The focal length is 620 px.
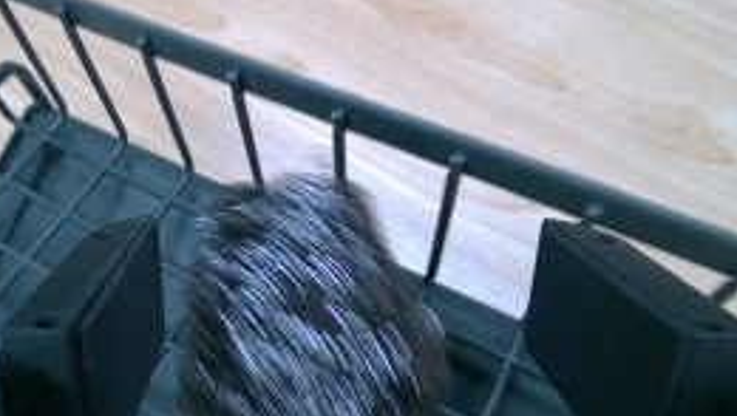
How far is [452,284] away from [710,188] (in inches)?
4.11

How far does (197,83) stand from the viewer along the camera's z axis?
0.897 feet

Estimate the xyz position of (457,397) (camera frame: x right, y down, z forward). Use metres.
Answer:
(0.024, 0.052, 0.171)

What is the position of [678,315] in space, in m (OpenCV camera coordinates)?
(0.036, 0.013, 0.075)

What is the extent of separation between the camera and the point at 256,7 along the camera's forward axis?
0.984 feet

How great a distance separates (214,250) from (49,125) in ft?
0.473

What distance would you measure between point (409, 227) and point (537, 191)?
0.112 meters

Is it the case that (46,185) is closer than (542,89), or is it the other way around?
(46,185)

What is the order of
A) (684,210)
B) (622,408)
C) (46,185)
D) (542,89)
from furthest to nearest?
(542,89)
(684,210)
(46,185)
(622,408)

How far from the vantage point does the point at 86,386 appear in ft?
0.216

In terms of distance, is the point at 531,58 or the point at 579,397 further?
the point at 531,58

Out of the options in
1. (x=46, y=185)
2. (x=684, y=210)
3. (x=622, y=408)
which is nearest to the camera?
(x=622, y=408)

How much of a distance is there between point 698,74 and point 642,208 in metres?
0.190

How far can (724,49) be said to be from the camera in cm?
28.2

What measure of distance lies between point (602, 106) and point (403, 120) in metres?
0.164

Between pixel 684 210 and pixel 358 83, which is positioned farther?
pixel 358 83

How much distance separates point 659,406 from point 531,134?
0.192 meters

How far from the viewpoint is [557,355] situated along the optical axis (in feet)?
0.323

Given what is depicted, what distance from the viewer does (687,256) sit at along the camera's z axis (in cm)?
11.7

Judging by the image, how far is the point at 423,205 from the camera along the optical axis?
9.38 inches

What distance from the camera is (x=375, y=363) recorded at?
0.106 meters

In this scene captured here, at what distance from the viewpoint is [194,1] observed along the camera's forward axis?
0.996 ft

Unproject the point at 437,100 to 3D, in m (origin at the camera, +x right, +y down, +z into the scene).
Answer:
(0.028, -0.045, 0.267)
